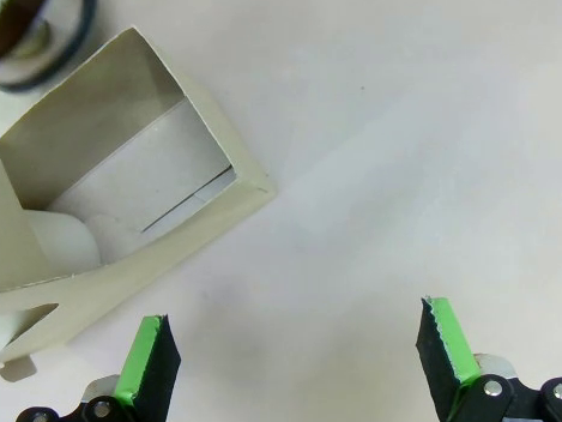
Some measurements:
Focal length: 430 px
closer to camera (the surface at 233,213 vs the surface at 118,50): surface at 118,50
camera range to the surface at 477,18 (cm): 23
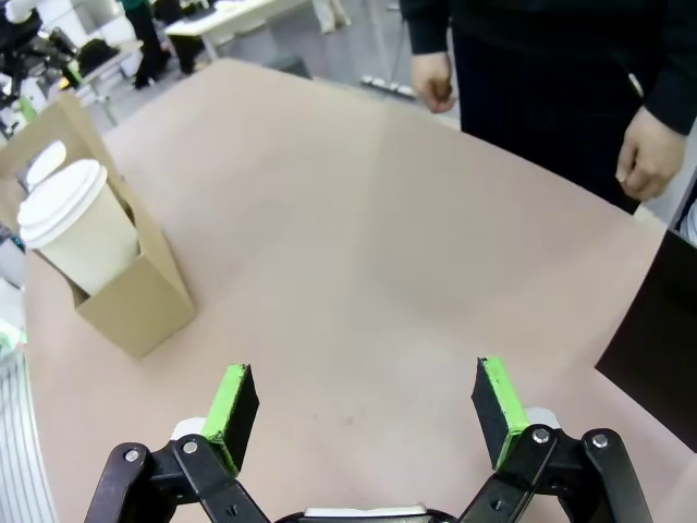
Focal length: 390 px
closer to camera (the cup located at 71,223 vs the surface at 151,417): cup located at 71,223
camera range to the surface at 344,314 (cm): 32
